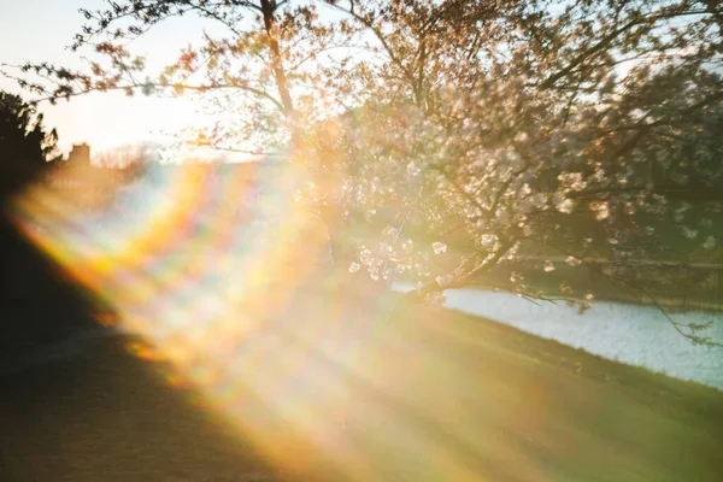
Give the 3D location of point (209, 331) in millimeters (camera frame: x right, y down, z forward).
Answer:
(-4391, 2620, 15453)

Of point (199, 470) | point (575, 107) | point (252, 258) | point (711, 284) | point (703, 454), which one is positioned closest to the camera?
point (199, 470)

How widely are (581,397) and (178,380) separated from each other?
9.45m

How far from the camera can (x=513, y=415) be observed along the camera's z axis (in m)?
11.2

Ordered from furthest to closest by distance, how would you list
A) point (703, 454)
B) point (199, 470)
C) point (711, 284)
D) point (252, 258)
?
point (252, 258), point (711, 284), point (703, 454), point (199, 470)

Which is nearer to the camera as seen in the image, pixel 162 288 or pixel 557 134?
pixel 557 134

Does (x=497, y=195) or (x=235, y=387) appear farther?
(x=235, y=387)

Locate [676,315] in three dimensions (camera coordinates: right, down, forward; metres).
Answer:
(10.76, 2.53, 18.33)

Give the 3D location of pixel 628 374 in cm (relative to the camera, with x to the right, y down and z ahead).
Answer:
(843, 421, 1695)

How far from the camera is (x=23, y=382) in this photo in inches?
366

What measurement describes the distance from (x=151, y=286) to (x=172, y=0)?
12.4 meters

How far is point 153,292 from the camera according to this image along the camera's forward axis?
1900 cm

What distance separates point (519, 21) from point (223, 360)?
9351 millimetres

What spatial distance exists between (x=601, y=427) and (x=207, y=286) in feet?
47.5

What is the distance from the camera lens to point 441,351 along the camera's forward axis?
1666 cm

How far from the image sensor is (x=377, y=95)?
9.19 m

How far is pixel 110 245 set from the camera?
64.1ft

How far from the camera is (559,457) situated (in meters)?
8.95

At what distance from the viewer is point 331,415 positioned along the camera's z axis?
31.6ft

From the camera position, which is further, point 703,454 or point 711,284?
point 711,284

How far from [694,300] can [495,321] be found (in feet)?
24.5

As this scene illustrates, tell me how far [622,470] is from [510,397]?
157 inches

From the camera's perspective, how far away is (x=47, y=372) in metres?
10.0
